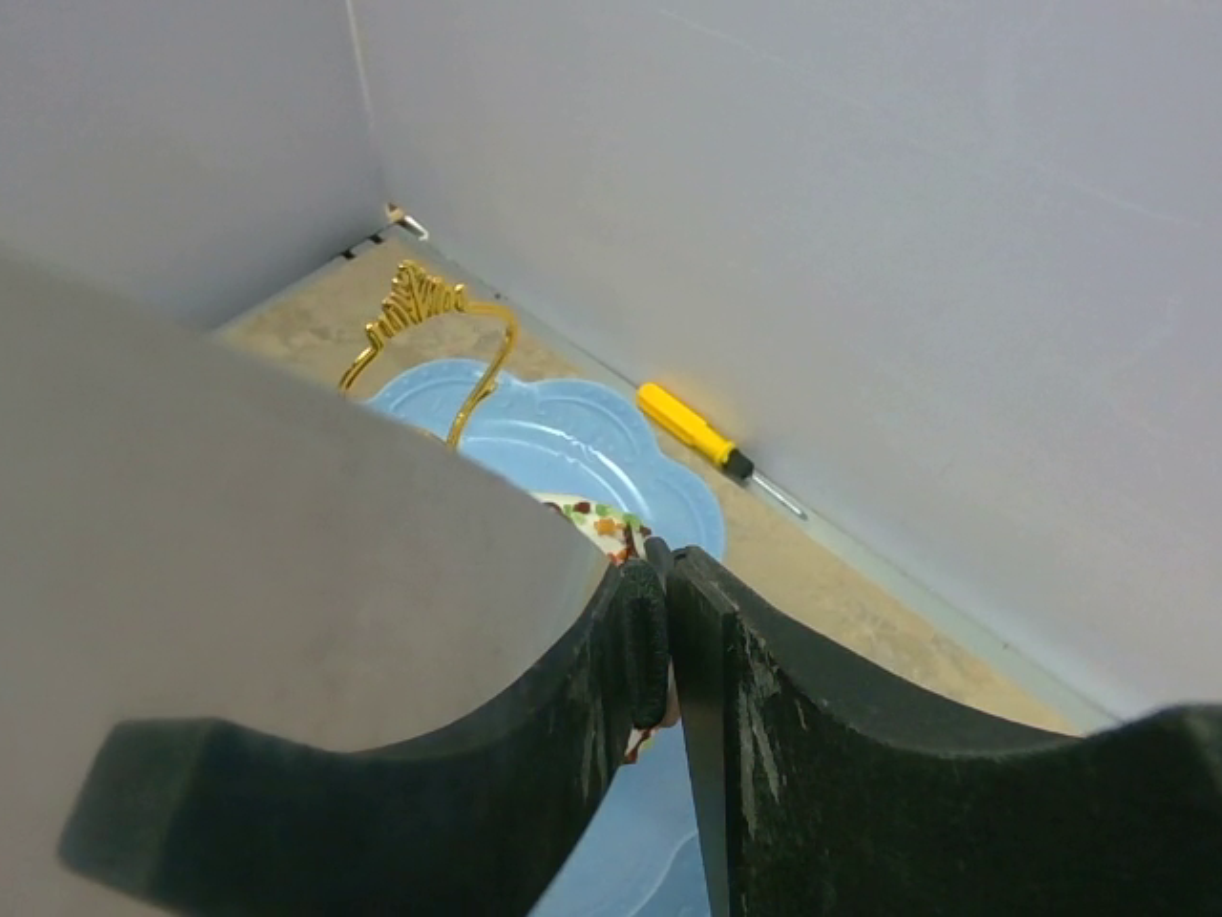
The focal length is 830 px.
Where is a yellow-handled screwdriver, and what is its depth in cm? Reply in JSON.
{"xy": [709, 444], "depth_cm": 55.3}
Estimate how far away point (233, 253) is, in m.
0.65
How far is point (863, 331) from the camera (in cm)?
43.6
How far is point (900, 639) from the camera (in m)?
0.46
